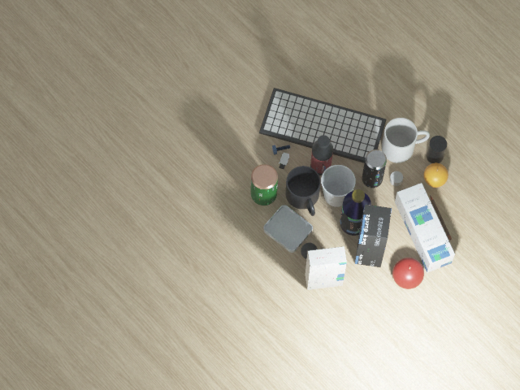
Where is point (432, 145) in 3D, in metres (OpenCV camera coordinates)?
(0.431, -0.125, 4.110)

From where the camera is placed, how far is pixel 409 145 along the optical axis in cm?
409.1

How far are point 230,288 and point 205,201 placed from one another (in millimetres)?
238

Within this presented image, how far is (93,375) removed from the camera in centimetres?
397.2

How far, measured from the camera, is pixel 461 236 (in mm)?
4109

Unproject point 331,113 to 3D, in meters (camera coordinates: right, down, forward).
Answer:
(0.184, -0.209, 4.211)

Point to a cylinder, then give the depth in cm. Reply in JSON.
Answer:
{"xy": [436, 149], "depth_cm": 410.6}

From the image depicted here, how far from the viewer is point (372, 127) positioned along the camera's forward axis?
419.9cm

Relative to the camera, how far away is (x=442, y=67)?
14.031 feet

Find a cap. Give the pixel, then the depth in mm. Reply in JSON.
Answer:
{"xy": [396, 178], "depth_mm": 4141}

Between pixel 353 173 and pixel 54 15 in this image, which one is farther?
pixel 54 15

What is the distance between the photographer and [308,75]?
426.5cm

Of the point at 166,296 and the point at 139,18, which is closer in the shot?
the point at 166,296

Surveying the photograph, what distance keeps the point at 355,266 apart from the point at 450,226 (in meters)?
0.263

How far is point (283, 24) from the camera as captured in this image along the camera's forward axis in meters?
4.317

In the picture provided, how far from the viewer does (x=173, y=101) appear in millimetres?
4235

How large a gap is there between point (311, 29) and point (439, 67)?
0.350m

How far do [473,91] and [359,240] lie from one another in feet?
1.951
